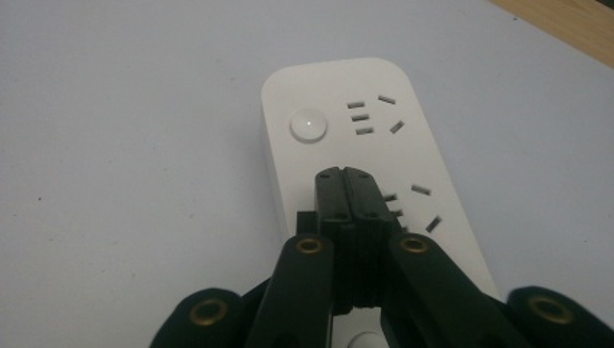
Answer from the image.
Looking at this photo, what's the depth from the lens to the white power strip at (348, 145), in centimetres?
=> 12 centimetres
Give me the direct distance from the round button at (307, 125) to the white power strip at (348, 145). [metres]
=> 0.02 metres
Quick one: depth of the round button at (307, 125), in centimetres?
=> 12 centimetres
